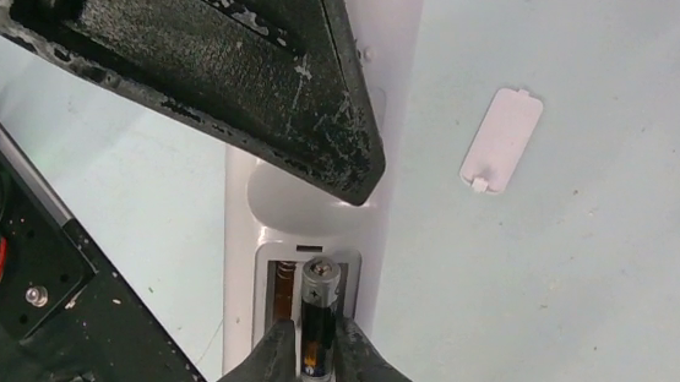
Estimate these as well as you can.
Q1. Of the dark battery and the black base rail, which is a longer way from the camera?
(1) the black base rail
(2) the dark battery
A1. 1

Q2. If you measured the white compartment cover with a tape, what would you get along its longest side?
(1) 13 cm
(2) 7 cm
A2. 2

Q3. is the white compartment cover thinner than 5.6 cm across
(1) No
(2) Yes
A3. 2

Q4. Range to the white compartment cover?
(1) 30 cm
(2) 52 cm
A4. 1

